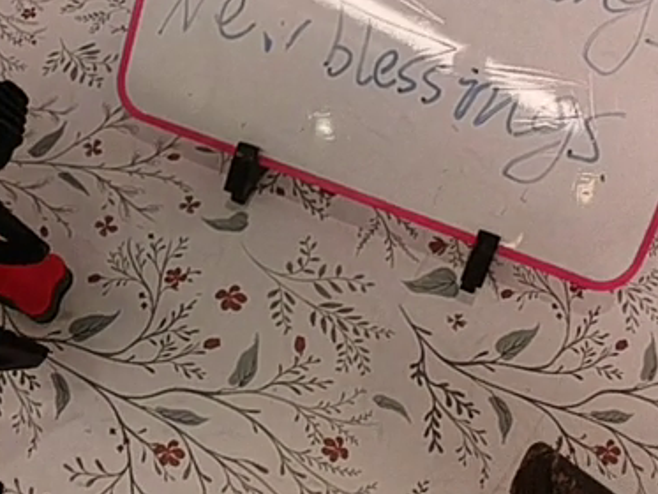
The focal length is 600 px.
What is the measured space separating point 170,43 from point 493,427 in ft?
0.985

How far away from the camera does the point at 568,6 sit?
29.4 cm

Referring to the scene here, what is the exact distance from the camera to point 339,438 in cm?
31.6

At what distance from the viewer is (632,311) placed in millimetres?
360

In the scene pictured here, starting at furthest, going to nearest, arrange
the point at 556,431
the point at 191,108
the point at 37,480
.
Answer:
the point at 191,108
the point at 556,431
the point at 37,480

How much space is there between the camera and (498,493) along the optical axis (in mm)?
307

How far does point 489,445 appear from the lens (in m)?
0.319

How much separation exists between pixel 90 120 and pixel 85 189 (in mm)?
57

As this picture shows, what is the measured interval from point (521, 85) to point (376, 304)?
0.488 feet

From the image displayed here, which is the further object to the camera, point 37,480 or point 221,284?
point 221,284

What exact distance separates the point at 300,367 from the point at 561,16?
0.790ft

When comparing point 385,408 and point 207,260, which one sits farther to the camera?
point 207,260

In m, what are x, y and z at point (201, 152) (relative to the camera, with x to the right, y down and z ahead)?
(-0.084, -0.062, 0.386)

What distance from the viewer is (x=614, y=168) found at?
31.3 cm

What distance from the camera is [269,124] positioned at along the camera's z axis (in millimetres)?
350

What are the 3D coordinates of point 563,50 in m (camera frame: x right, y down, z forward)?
(0.131, -0.104, 0.302)

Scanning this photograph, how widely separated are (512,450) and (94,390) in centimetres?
23.6

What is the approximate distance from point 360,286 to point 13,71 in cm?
31.0

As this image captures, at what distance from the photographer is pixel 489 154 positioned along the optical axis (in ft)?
1.074

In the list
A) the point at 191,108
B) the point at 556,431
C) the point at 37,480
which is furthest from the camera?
the point at 191,108

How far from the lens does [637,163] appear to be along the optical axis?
12.16 inches

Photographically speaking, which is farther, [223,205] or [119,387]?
[223,205]

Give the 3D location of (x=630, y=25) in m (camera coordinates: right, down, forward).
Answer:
(0.170, -0.116, 0.289)
